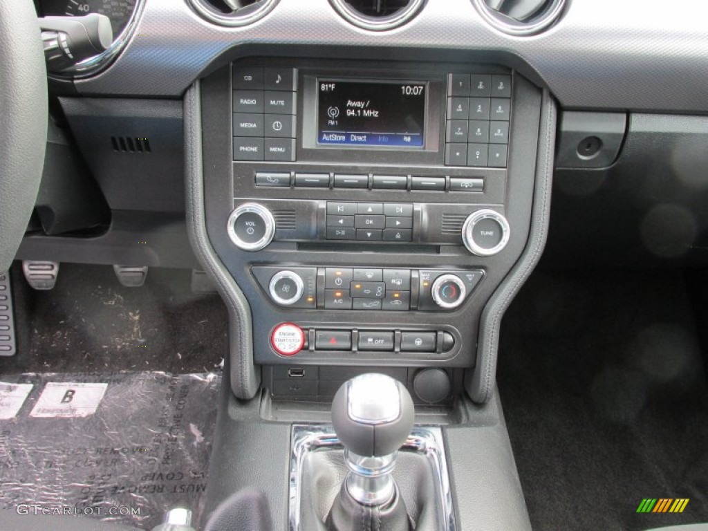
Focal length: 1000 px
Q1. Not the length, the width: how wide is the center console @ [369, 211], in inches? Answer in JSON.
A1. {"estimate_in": 11.4}

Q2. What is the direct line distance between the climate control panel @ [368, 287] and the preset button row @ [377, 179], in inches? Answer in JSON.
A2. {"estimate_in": 3.7}

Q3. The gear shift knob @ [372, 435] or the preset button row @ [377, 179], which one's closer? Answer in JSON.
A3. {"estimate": "gear shift knob"}

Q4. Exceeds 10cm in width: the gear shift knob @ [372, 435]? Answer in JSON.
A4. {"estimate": false}

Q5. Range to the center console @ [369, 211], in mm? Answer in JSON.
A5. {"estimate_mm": 851}

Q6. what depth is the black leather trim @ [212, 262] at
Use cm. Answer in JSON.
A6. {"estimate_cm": 86.5}

